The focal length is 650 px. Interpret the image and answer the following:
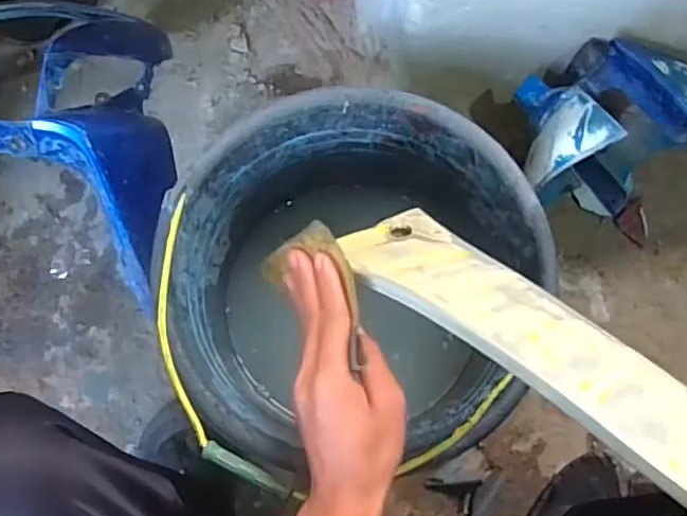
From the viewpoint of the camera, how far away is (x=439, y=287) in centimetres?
40.5

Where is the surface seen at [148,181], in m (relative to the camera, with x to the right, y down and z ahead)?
(-0.191, -0.078, 0.625)

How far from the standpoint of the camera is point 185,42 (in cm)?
88.1

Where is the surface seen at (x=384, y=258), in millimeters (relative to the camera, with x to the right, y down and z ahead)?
(27, 0, 438)

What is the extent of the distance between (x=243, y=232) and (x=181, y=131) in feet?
0.883

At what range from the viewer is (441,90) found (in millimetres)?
773

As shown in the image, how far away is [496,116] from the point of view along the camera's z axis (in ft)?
2.664

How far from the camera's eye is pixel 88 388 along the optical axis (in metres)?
0.747

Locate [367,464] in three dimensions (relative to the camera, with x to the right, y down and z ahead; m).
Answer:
(0.016, 0.126, 0.388)

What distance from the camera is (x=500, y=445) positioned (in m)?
0.733

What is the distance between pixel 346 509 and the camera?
38.2 centimetres

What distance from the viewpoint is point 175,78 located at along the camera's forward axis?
0.865m

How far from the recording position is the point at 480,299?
1.289 feet

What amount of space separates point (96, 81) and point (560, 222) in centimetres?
65.3
